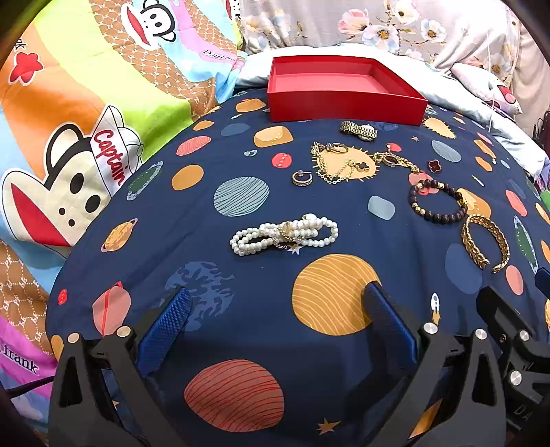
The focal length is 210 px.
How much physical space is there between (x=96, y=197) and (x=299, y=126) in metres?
0.28

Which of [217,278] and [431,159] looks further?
[431,159]

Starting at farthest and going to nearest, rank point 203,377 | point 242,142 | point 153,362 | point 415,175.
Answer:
point 242,142 → point 415,175 → point 203,377 → point 153,362

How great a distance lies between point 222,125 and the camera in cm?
29.4

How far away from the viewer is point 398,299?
4.08 inches

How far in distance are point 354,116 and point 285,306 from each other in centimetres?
25.9

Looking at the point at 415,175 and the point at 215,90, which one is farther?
the point at 215,90

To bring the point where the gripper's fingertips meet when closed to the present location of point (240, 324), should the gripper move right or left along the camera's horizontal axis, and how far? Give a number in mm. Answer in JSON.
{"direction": "left", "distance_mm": 19}

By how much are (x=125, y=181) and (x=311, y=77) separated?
0.41 meters

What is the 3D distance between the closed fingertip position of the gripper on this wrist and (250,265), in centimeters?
1.7

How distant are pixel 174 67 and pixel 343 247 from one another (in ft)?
1.67

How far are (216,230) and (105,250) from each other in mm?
114

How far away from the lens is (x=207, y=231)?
153 millimetres

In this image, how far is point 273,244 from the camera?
0.459ft

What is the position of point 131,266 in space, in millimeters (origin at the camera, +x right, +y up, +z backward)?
(-112, -34, -134)

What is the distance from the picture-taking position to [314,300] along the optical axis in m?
0.11

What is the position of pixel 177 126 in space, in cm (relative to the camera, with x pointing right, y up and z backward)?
(-16.8, 16.8, -30.8)

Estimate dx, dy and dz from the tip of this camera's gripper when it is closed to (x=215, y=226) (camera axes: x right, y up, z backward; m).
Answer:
(-0.045, 0.033, -0.025)

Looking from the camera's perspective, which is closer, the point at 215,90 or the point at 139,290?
the point at 139,290

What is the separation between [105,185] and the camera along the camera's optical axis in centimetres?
20.7

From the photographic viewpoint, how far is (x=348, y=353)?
88mm

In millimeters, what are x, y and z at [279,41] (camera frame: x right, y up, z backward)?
(26, 1064, -894)

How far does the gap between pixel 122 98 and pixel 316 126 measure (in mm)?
285

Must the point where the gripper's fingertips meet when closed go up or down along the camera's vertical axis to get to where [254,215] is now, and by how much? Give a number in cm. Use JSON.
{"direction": "up", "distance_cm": 4.1}

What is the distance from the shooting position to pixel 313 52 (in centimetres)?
78.2

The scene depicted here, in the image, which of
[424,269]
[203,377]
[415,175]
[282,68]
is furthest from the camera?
[282,68]

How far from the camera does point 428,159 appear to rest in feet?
0.64
